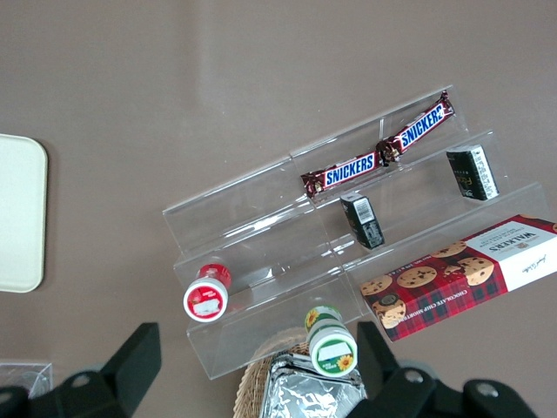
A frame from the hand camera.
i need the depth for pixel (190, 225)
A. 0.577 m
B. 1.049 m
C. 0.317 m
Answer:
A. 0.577 m
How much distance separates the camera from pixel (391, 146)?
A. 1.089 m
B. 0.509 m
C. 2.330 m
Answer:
B. 0.509 m
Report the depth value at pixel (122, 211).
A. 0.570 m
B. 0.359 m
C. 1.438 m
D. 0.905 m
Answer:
A. 0.570 m
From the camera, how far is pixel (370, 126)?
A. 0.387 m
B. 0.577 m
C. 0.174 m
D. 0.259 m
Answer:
B. 0.577 m
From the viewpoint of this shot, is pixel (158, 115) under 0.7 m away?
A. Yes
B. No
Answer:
A. Yes
